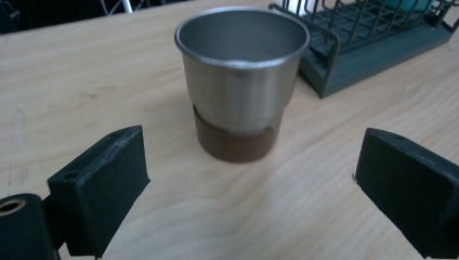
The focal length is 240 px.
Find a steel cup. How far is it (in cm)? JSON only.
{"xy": [241, 81], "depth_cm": 11.8}
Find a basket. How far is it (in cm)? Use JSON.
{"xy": [372, 37], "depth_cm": 25.5}
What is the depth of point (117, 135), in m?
0.082
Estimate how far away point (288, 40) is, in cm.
15.5
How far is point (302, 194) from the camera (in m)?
0.158
